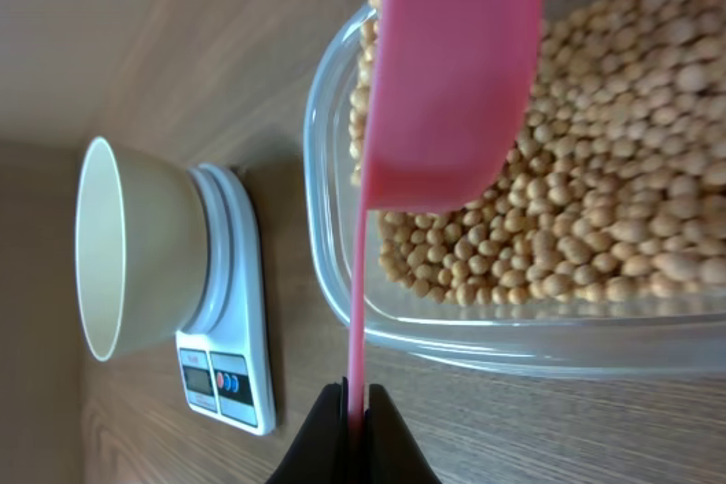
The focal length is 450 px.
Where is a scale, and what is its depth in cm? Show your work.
Position in the image: (221, 339)
Edge pixels: (205, 164), (229, 424)
Apparent size = √((229 − 205)² + (424 − 164)²) = 261 px
Real size ≈ 21.3 cm
Depth = focal length × real size ÷ apparent size = 450 × 21.3 ÷ 261 = 36.7 cm
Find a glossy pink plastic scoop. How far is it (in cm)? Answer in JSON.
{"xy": [457, 50], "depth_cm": 9.2}
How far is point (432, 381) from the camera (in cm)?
22.1
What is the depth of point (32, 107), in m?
0.80
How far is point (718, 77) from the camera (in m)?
0.11
